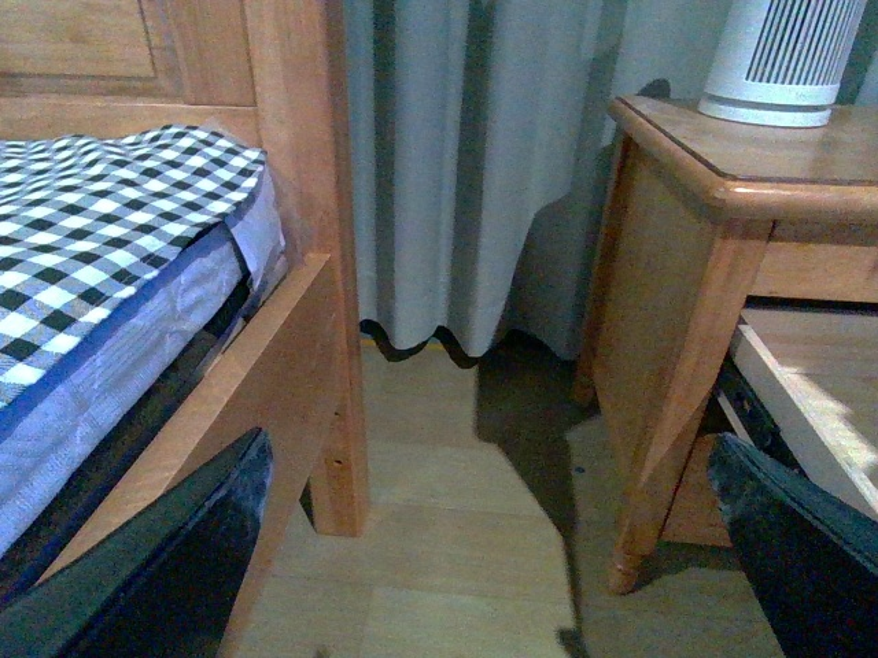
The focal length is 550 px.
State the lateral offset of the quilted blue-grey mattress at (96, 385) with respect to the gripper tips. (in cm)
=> 15.9 centimetres left
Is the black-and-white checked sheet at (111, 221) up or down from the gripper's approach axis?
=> down
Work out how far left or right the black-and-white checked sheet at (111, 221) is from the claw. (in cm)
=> 18.1 centimetres left
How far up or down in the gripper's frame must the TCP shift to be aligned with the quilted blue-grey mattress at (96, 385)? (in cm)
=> 6.8 centimetres down
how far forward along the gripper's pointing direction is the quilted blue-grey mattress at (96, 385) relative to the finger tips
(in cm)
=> about 11.8 centimetres
